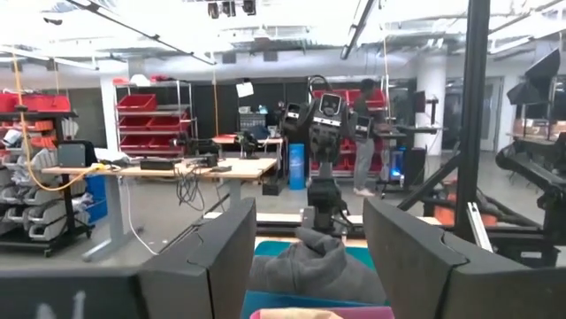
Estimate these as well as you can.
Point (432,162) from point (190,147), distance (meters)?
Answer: Around 3.287 m, point to point.
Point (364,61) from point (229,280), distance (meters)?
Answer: Around 5.529 m, point to point.
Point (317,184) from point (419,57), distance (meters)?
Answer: Around 4.933 m, point to point.
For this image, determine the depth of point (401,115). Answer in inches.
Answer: It's 173.0 in away.
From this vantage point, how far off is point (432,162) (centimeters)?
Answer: I'd estimate 406.0 cm.
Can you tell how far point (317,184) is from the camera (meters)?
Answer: About 0.775 m from the camera.
